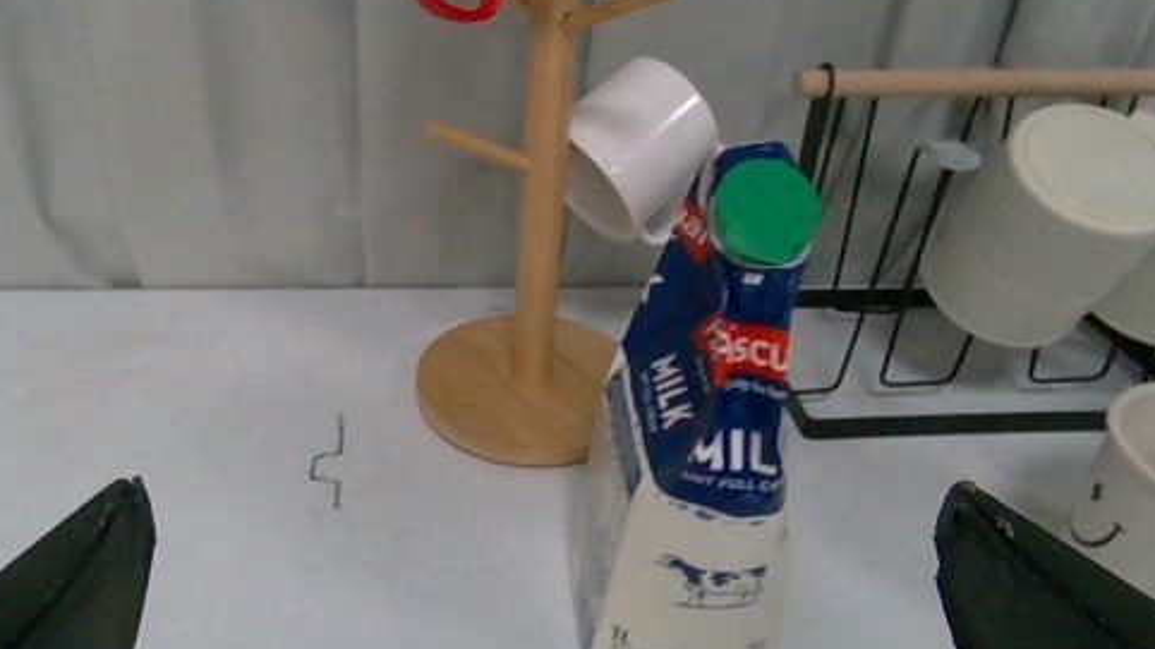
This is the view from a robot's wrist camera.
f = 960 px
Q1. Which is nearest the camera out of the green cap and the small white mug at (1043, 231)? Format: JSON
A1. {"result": "green cap"}

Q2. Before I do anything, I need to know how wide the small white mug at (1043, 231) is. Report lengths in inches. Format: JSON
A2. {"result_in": 3.0}

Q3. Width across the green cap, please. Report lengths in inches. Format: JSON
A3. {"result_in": 1.2}

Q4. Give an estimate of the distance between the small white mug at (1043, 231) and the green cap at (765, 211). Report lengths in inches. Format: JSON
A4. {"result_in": 8.7}

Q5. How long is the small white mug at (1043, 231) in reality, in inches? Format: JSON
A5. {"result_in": 5.1}

